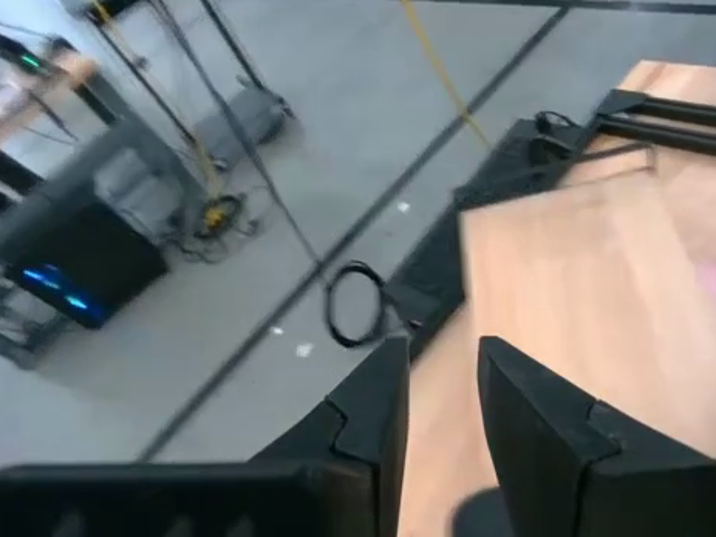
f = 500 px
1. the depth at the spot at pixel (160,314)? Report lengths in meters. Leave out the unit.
2.346
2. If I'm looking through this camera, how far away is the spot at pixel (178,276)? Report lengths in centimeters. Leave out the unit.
246.3
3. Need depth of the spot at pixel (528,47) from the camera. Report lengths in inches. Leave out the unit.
95.3
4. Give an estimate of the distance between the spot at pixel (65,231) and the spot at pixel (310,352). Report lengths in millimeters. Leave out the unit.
1213
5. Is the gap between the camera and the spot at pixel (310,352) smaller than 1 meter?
No.
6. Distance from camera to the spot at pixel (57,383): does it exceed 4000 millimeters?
No.
